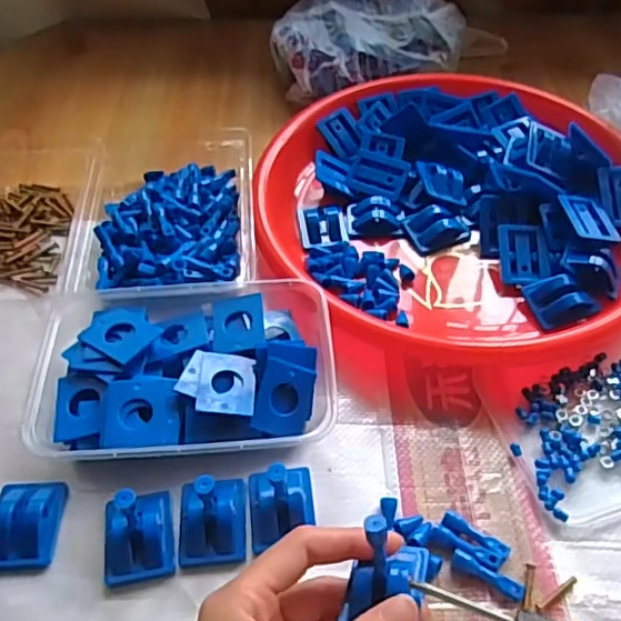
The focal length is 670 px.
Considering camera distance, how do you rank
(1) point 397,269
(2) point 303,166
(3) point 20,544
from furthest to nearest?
(2) point 303,166, (1) point 397,269, (3) point 20,544

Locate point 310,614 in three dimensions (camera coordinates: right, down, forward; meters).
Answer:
(0.000, 0.135, 0.304)

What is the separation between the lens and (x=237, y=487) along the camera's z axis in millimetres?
372

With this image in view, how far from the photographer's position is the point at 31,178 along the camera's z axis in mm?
555

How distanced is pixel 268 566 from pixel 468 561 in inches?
4.38

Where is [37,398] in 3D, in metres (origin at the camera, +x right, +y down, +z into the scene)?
(-0.151, 0.048, 0.381)

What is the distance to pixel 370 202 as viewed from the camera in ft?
1.680

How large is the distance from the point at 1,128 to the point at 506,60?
484 millimetres

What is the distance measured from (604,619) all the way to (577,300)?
7.51 inches

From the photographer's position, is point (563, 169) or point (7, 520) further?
point (563, 169)

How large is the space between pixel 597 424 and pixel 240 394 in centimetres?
20.9

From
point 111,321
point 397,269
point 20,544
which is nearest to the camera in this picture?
point 20,544

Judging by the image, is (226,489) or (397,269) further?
(397,269)

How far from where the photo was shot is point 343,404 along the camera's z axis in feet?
1.343

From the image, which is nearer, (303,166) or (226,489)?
(226,489)

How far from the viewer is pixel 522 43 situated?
689mm

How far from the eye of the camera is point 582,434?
0.383 meters

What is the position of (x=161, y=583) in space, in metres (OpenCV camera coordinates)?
(-0.074, 0.137, 0.346)

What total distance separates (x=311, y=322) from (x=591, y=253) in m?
0.201

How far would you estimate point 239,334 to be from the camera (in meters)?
0.407

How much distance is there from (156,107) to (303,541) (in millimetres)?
460

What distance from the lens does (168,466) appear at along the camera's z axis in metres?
0.391

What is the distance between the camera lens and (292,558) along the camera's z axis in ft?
0.957
